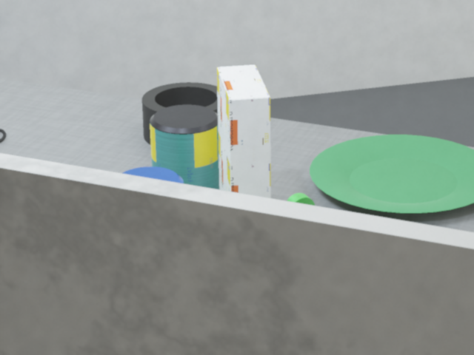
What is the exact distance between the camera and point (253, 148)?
131.8 centimetres

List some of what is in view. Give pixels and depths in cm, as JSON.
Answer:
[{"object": "plate", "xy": [397, 173], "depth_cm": 155.6}]

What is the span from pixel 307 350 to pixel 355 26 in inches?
126.83

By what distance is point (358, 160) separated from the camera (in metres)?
1.583

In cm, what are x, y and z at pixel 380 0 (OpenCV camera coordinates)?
(41.7, -51.6, 399.6)

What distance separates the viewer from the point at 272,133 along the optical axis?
1.677 meters

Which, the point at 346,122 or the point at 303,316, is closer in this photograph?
the point at 303,316

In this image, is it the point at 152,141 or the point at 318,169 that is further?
the point at 318,169

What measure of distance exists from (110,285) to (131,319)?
1.03 inches

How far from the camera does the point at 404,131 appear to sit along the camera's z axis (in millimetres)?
3801

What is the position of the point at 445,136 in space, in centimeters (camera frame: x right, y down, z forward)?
(57.2, -11.3, 376.4)

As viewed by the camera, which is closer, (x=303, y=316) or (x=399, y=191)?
(x=303, y=316)

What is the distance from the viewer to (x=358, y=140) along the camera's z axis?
161.8cm

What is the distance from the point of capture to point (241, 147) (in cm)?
131.6

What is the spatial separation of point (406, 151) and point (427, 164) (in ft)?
0.118

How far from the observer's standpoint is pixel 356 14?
13.107ft

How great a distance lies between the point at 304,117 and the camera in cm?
389.8

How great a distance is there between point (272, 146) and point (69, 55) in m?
2.260
